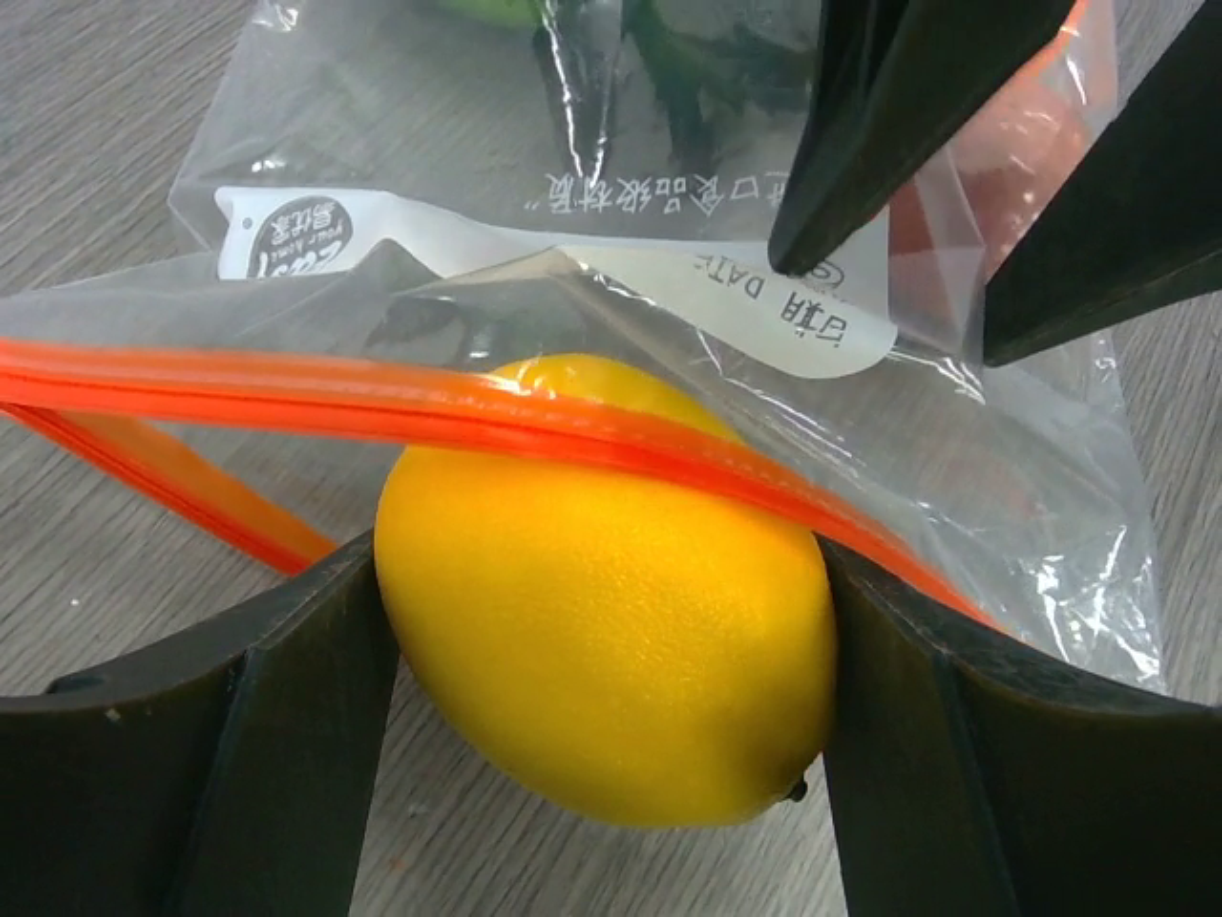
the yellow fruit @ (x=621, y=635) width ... 2.6 in
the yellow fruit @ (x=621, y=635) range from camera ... 3.8 in
